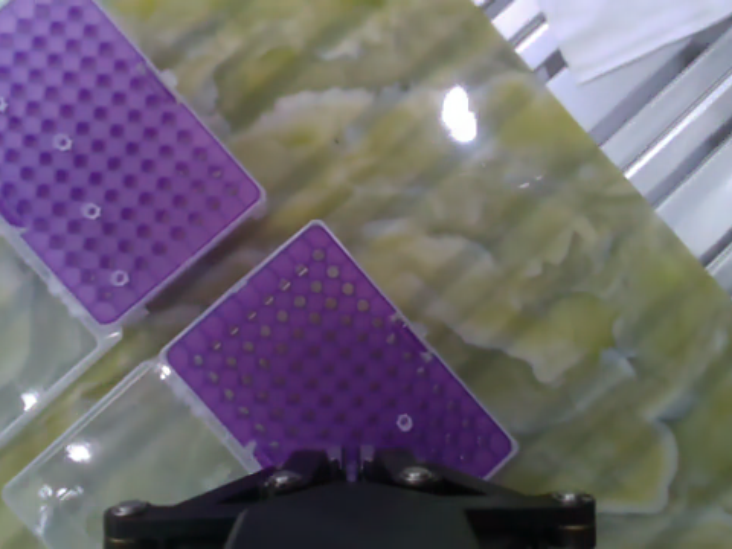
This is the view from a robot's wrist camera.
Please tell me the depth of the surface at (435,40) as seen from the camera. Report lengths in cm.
32.2 centimeters
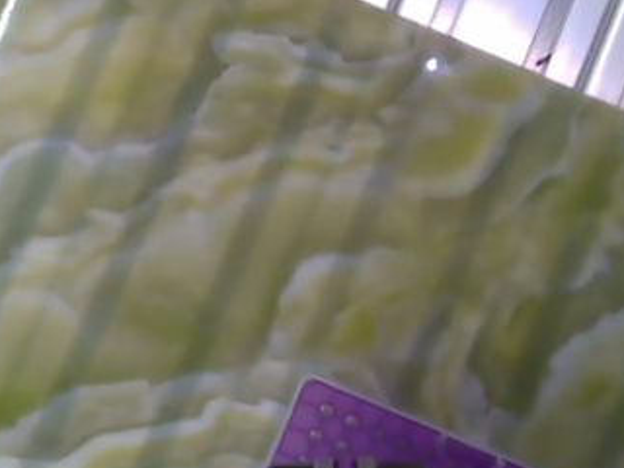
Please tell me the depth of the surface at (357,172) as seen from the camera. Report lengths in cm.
33.8 centimeters
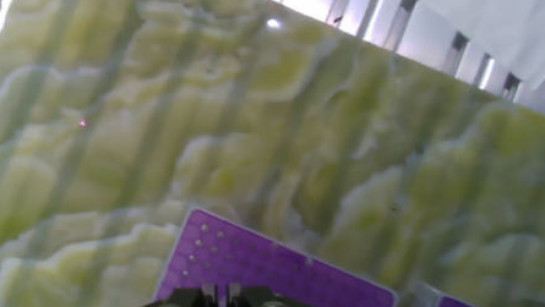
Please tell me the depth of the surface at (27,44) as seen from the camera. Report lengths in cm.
33.7 centimeters
